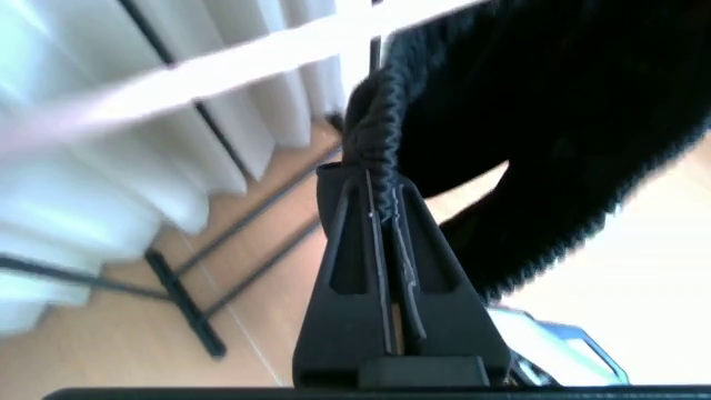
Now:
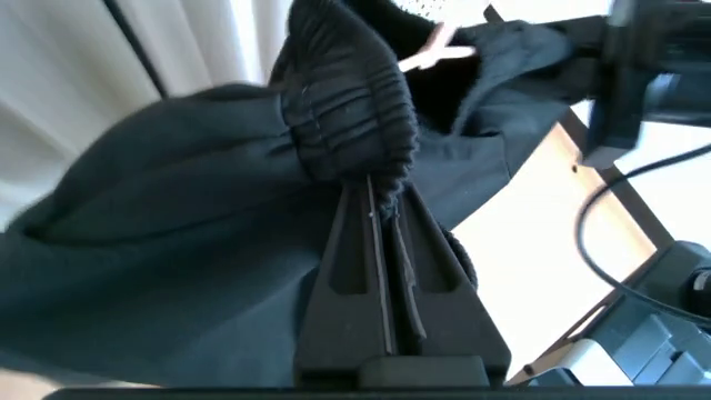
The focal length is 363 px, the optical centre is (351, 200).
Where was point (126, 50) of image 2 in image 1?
[158, 62]
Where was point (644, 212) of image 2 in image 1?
out of view
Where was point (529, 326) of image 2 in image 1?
[664, 335]
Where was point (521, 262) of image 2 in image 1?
[636, 256]
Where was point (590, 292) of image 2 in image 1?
out of view
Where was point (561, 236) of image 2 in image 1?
[684, 218]
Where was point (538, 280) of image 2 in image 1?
[664, 276]
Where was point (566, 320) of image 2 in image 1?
out of view
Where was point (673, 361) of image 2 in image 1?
out of view
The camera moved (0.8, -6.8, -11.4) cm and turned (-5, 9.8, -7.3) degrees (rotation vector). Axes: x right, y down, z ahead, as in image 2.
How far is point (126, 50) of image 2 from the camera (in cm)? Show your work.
Match in image 1: (158, 62)
Lens distortion: small
Without the rotation = (158, 62) rotated by (5, -9.8, 7.3) degrees = (84, -26)
Shift in y = -26 - 50 = -76 px
Pixels from centre = -26 - 200 = -226 px
Depth = (focal length · move down - pixels from centre · move ahead) / shift = (363 · (-6.8) - (-226) · (-11.4)) / (-76) = (-2468.4 - 2576.4) / (-76) = -5044.8 / (-76) = 66.4 cm
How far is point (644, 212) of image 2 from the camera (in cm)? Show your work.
Match in image 1: out of view, so can't triangulate
Depth by eye ≈ 142.5 cm
